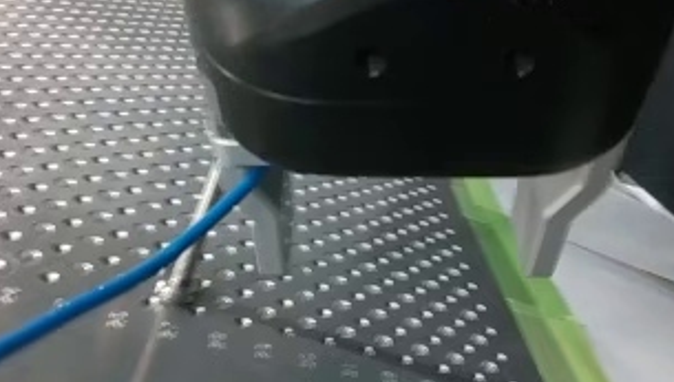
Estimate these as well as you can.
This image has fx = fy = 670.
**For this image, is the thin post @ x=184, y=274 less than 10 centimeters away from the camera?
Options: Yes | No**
No

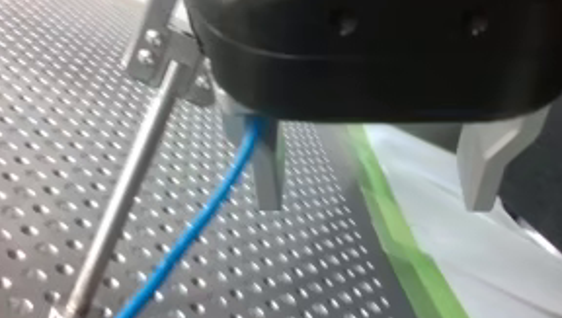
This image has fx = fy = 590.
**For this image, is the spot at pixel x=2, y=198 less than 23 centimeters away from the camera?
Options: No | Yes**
No

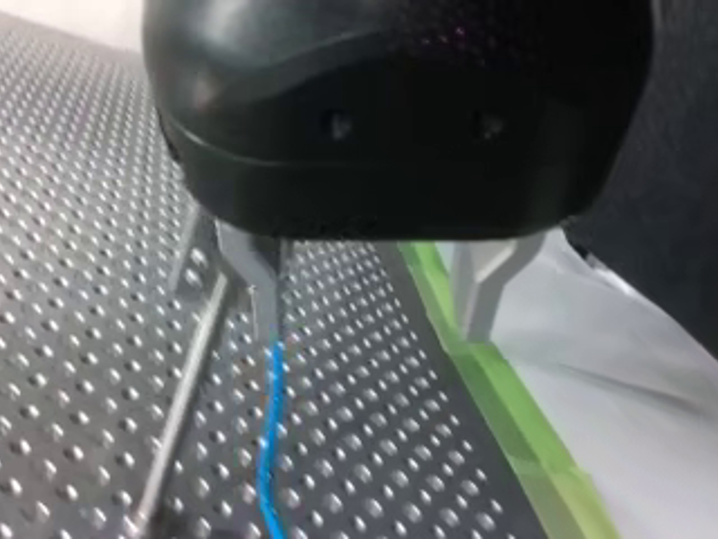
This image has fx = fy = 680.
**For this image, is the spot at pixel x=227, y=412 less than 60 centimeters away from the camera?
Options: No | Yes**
Yes

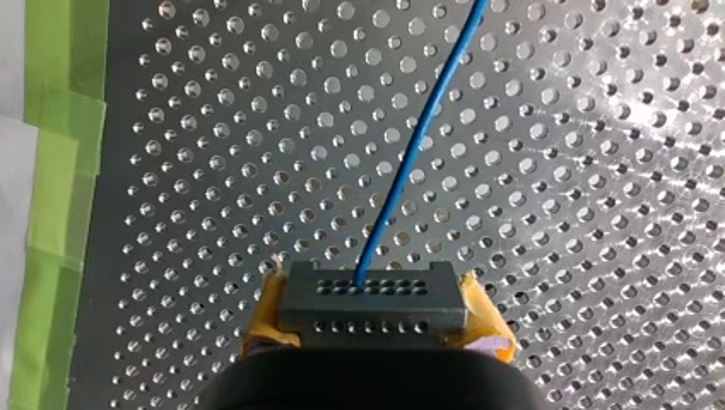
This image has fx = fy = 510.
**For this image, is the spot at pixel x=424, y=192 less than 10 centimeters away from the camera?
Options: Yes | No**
No

